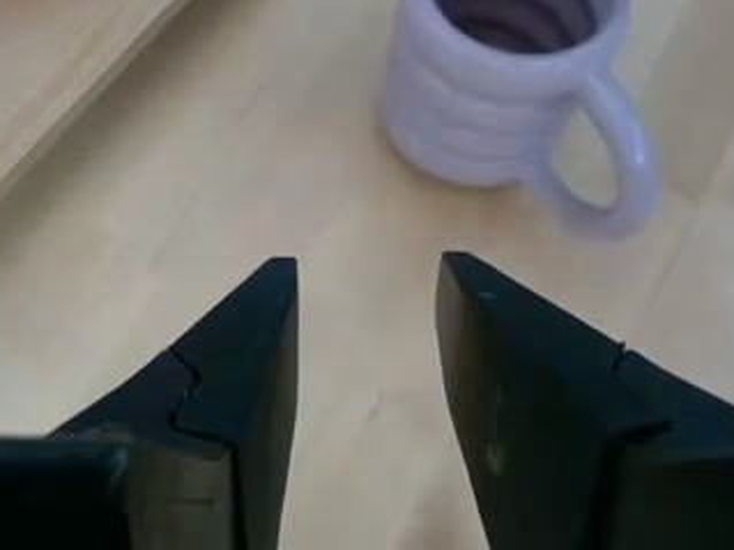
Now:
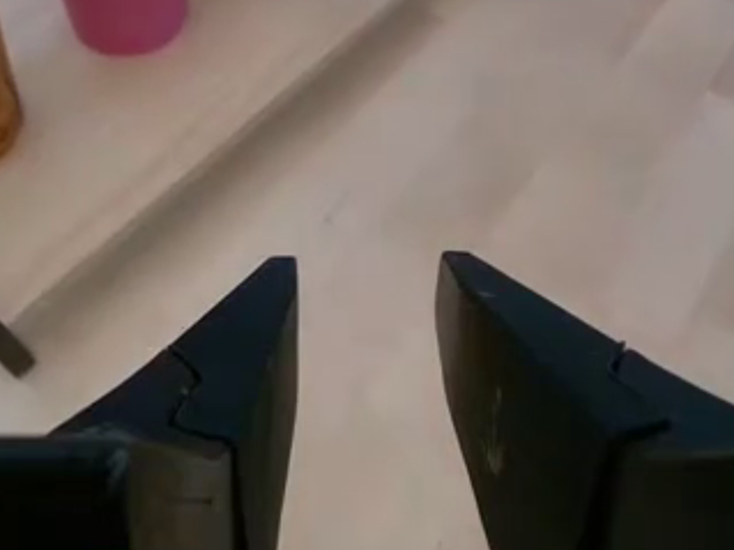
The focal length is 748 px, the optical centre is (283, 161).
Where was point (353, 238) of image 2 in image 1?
[273, 131]
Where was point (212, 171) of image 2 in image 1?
[129, 81]
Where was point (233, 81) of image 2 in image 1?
out of view
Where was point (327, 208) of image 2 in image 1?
[246, 104]
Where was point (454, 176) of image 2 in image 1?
[370, 58]
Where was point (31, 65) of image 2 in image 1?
out of view
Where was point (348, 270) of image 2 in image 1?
[270, 163]
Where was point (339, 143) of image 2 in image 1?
[253, 39]
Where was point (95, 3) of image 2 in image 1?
out of view
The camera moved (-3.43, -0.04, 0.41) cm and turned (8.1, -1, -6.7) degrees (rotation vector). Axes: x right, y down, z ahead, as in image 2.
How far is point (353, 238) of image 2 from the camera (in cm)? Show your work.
In image 1: (273, 131)
Lens distortion: small
With the camera's turn undone = (273, 131) rotated by (-8.1, 1, 6.7) degrees = (283, 237)
Disparity in x = 283 − 353 = -70 px
Pixels from centre = 283 − 283 = 0 px
Depth = (focal length × move right − pixels from centre × move ahead) ÷ disparity = (748 × (-3.43) − 0 × 0.41) ÷ (-70) = (-2565.64 − 0) ÷ (-70) = -2565.64 ÷ (-70) = 36.7 cm
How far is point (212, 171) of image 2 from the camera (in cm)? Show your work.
In image 1: (129, 81)
Lens distortion: small
With the camera's turn undone = (129, 81) rotated by (-8.1, 1, 6.7) degrees = (148, 170)
Disparity in x = 148 − 212 = -64 px
Pixels from centre = 148 − 283 = -135 px
Depth = (focal length × move right − pixels from centre × move ahead) ÷ disparity = (748 × (-3.43) − (-135) × 0.41) ÷ (-64) = (-2565.64 − (-55.35)) ÷ (-64) = -2510.29 ÷ (-64) = 39.2 cm
